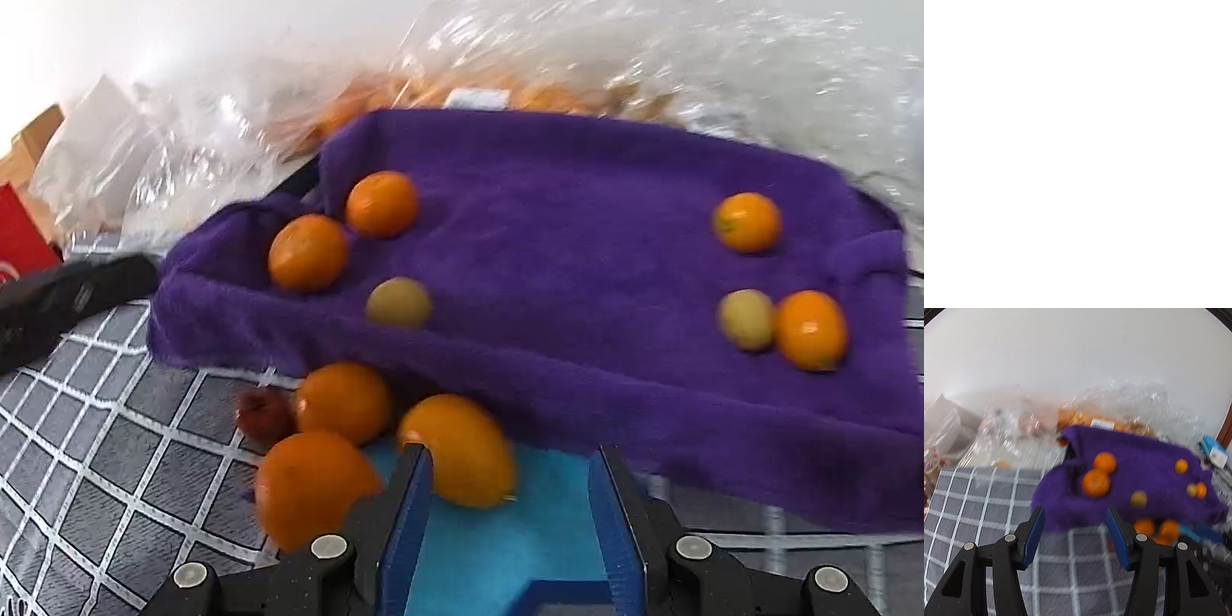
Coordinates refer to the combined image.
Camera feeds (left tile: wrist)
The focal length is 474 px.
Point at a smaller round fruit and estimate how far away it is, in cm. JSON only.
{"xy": [400, 301], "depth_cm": 18.4}
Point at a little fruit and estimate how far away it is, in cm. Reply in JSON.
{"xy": [745, 318], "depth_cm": 17.1}
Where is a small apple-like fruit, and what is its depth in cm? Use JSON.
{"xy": [263, 416], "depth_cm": 15.9}
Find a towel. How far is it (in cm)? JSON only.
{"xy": [578, 276], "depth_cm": 21.9}
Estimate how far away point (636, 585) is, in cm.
7.1
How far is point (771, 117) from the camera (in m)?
0.274
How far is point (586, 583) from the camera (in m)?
0.131
